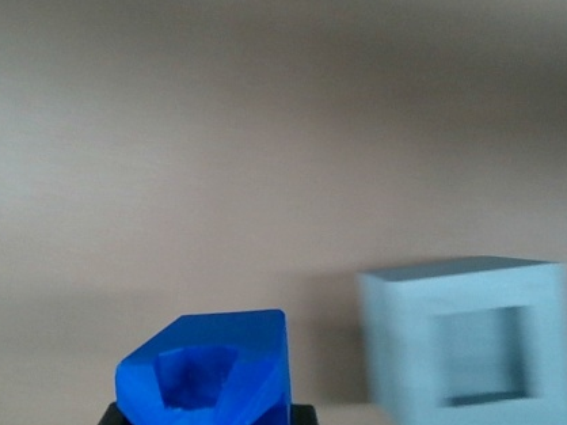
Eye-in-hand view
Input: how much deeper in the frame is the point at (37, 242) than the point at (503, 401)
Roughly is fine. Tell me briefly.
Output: Looks like 60 mm.
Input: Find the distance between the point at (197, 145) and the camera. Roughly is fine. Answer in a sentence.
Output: Its depth is about 352 mm.
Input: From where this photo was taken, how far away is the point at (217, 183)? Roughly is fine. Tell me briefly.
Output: Depth: 351 mm.
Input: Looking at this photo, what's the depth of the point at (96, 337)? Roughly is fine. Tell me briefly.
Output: Roughly 339 mm.
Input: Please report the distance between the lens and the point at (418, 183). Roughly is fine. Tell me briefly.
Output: Close to 362 mm.
